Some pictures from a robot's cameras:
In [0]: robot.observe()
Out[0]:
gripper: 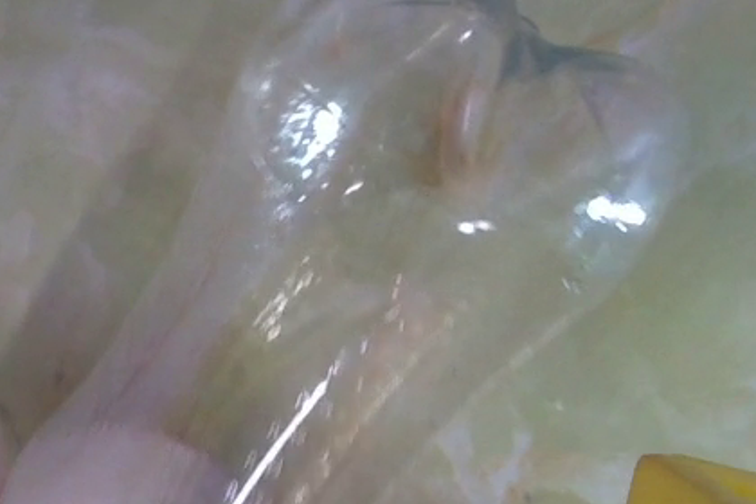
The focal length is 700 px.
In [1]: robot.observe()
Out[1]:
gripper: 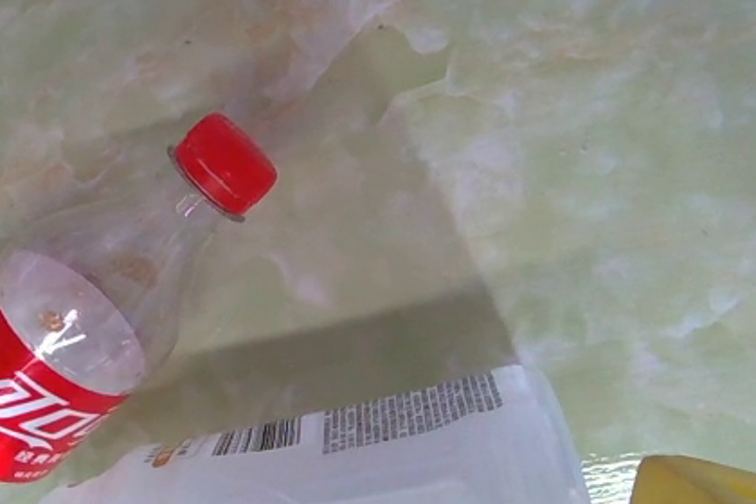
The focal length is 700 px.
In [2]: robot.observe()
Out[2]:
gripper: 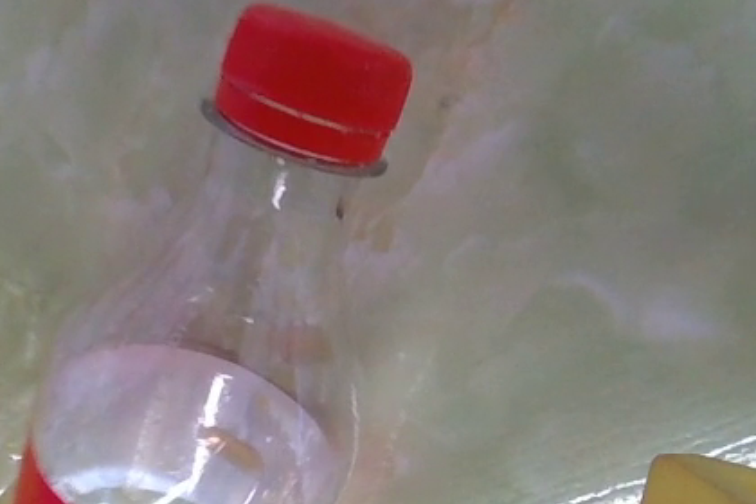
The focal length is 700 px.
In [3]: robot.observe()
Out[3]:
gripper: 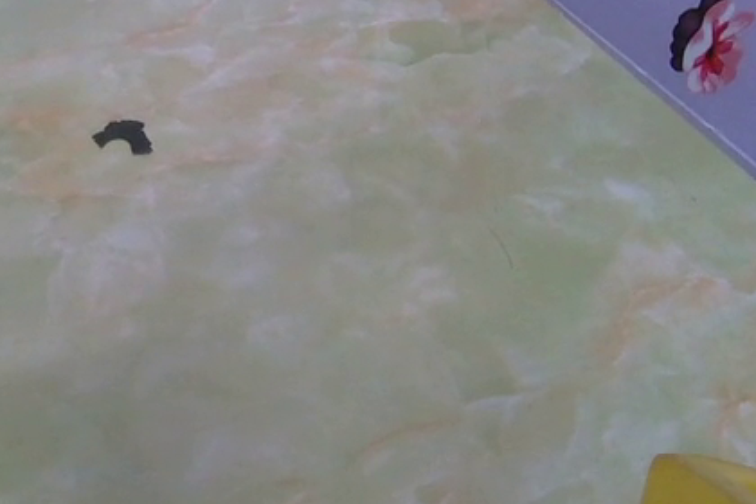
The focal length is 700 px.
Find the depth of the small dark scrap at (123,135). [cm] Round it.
24
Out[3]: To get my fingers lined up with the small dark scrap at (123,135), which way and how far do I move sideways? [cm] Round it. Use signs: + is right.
-6
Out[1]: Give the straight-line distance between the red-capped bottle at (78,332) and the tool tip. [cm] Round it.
14
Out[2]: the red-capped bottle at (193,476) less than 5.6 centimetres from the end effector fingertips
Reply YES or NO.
YES.
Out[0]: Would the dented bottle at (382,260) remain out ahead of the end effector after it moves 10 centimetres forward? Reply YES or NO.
NO.
